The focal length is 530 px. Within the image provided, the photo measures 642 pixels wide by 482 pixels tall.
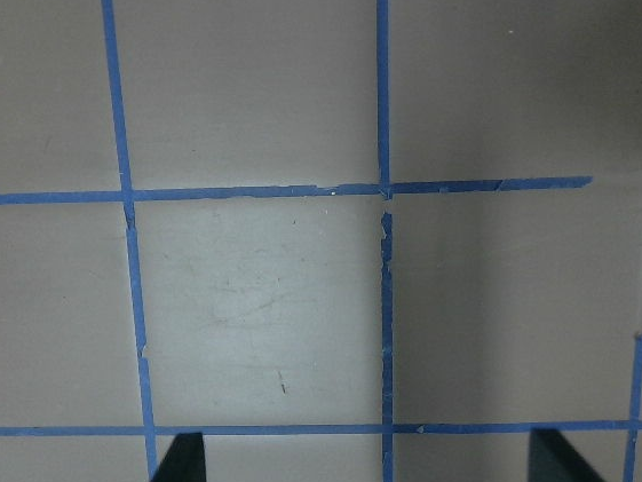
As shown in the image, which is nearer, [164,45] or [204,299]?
[164,45]

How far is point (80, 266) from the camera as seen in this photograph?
510 millimetres

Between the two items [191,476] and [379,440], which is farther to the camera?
[379,440]

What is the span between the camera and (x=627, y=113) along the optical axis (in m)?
0.468

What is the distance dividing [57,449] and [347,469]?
11.81 inches

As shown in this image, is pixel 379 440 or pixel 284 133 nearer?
pixel 284 133

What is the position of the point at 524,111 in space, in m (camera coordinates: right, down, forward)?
(0.180, -0.114, 0.471)

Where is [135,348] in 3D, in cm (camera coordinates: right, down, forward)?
(-18.3, 10.6, 52.2)

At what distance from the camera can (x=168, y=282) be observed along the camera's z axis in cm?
50.9

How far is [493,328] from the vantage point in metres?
0.506

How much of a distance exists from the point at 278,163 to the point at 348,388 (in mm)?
229

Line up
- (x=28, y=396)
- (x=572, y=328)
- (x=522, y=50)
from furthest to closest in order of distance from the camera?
(x=28, y=396), (x=572, y=328), (x=522, y=50)

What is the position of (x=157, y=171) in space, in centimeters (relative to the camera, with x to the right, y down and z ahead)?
(-15.1, -6.4, 49.2)

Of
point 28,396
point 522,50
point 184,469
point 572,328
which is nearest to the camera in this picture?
point 184,469

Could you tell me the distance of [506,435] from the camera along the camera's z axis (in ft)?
1.720

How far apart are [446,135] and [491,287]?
14.8 centimetres

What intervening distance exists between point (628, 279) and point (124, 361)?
491mm

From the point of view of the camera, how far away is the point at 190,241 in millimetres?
501

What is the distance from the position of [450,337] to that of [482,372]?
0.159ft

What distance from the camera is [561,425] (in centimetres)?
52.0

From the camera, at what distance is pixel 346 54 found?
46.8 cm

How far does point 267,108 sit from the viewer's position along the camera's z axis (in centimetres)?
47.8

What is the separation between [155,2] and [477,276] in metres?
0.379
